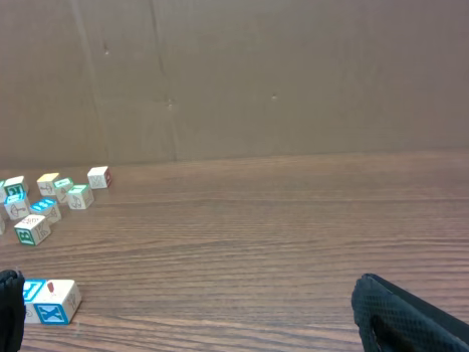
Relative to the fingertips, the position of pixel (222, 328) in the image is lower.
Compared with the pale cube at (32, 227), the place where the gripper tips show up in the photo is lower.
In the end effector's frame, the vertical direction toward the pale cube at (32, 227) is down.
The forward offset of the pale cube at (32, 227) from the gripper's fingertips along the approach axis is 29.5 cm.
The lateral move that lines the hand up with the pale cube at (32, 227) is 22.7 cm left.
